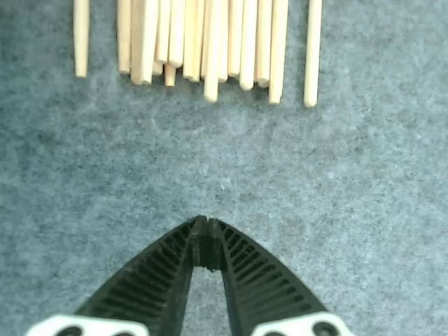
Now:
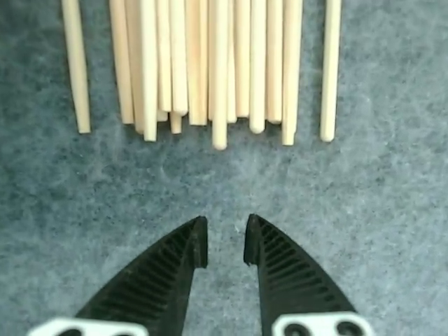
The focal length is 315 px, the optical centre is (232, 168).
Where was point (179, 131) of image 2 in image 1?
[173, 84]
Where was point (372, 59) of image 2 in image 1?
[349, 40]
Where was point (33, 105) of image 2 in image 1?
[32, 49]
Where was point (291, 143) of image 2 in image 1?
[277, 102]
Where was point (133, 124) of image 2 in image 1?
[128, 74]
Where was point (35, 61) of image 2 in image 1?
[41, 8]
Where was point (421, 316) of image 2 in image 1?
[401, 290]
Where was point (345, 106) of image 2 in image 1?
[326, 78]
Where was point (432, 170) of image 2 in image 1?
[405, 144]
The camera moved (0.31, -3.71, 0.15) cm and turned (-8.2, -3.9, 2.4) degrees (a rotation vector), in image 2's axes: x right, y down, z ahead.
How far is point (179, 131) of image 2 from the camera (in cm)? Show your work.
Match in image 1: (173, 84)
Lens distortion: small
With the camera's turn undone = (173, 84) rotated by (8.2, 3.9, -2.4) degrees = (188, 37)
Shift in y = 37 - 131 = -94 px
Pixels from centre = 37 - 168 = -131 px
Depth = (focal length × move down - pixels from centre × move ahead) / shift = (315 × (-3.71) - (-131) × 0.15) / (-94) = (-1168.65 - (-19.65)) / (-94) = -1149 / (-94) = 12.2 cm
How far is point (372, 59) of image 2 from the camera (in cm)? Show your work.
Match in image 1: (349, 40)
Lens distortion: small
With the camera's turn undone = (349, 40) rotated by (8.2, 3.9, -2.4) degrees = (377, -27)
Shift in y = -27 - 59 = -86 px
Pixels from centre = -27 - 168 = -195 px
Depth = (focal length × move down - pixels from centre × move ahead) / shift = (315 × (-3.71) - (-195) × 0.15) / (-86) = (-1168.65 - (-29.25)) / (-86) = -1139.4 / (-86) = 13.2 cm
